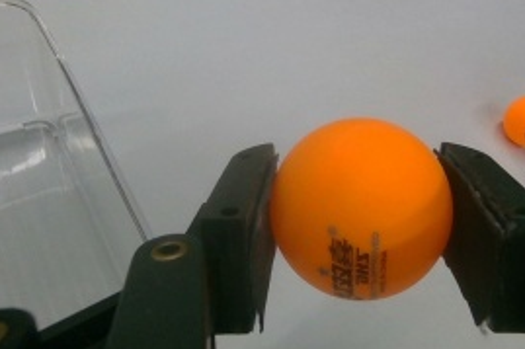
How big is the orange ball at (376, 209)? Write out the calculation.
Real size: about 3.5 cm
Opposite edges: (270, 209), (451, 209)
Apparent size = 451 - 270 = 181 px
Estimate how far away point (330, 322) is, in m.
0.21
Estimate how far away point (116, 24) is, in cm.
27.9
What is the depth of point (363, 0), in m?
0.39
